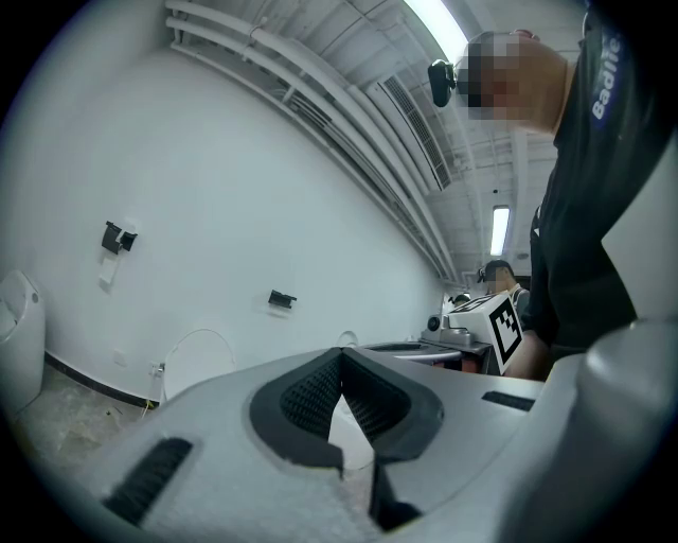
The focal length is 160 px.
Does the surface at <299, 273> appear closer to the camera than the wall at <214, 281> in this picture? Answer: no
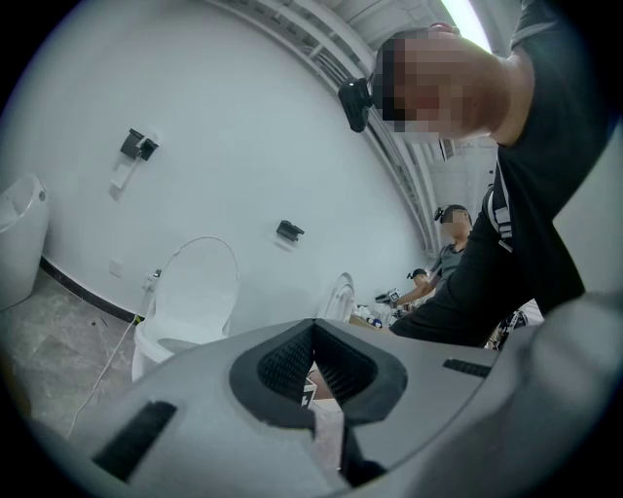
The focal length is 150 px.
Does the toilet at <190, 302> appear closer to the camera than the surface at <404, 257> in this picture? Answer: yes
